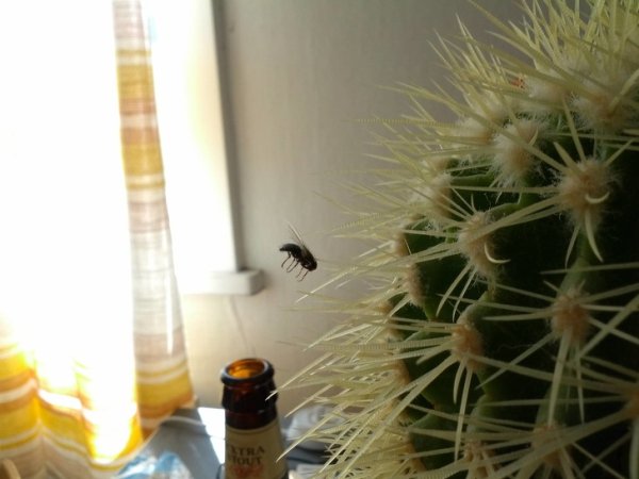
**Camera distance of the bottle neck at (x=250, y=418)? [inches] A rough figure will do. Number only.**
19

